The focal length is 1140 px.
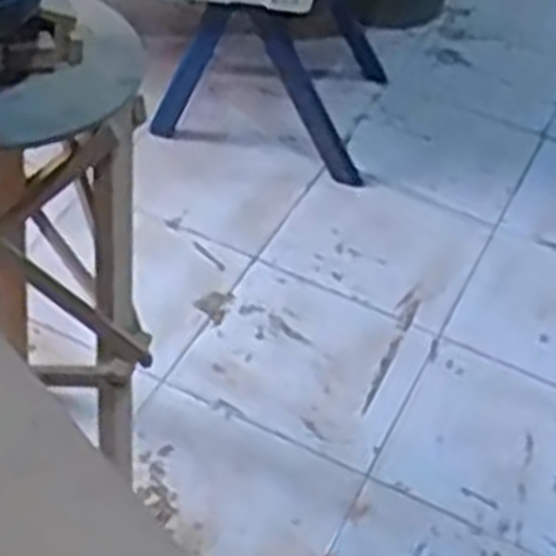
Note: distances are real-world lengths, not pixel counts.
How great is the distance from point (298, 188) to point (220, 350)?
401mm

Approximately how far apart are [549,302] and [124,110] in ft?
3.38

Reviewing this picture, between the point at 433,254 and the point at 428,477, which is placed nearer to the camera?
the point at 428,477

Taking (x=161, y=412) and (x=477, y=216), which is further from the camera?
(x=477, y=216)

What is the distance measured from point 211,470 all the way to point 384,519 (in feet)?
0.72

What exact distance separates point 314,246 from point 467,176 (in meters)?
0.34

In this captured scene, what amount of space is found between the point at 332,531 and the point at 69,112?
689 mm

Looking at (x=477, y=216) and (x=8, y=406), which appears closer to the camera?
(x=8, y=406)

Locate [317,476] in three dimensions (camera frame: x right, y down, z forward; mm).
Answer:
(48, 249, 1444)

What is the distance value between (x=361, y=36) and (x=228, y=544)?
1223 millimetres

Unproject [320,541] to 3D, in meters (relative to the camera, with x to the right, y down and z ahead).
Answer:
(0.049, 0.312, 1.364)

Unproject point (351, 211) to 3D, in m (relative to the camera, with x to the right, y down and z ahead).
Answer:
(0.118, -0.108, 1.869)

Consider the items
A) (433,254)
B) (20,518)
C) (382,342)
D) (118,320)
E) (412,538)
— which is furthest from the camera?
(433,254)

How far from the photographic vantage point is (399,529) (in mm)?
1410

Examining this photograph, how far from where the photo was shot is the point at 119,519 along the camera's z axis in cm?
53.1

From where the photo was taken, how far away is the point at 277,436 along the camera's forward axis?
148.5 cm

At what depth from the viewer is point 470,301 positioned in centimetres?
176.5

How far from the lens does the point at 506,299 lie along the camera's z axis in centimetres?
178.1

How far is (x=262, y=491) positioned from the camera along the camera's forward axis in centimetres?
140.1

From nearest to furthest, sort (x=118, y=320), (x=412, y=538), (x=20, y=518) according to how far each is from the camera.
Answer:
(x=20, y=518)
(x=118, y=320)
(x=412, y=538)

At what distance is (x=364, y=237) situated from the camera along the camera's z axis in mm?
1845

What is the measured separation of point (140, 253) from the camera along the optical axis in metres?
1.68

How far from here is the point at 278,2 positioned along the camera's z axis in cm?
174.8
